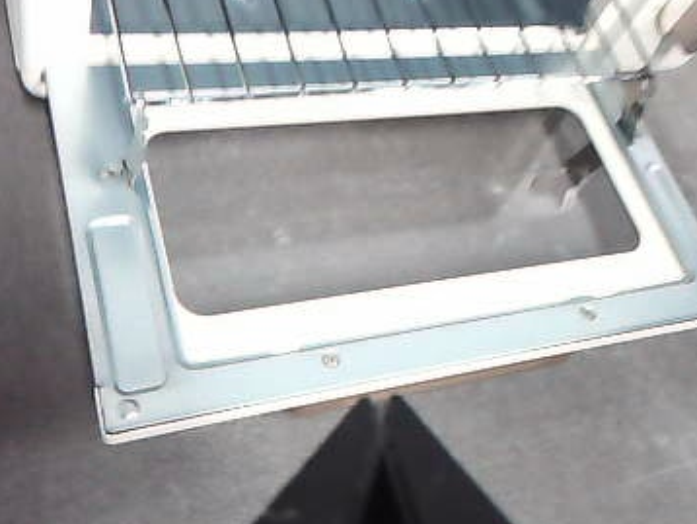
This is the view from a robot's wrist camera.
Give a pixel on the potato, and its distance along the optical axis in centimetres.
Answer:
I can't spot any potato.
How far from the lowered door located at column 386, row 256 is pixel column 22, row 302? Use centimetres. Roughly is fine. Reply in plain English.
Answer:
The segment joining pixel column 22, row 302 and the lowered door located at column 386, row 256 has a length of 16 centimeters.
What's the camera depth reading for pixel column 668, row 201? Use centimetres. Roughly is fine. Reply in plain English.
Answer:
The depth of pixel column 668, row 201 is 44 centimeters.
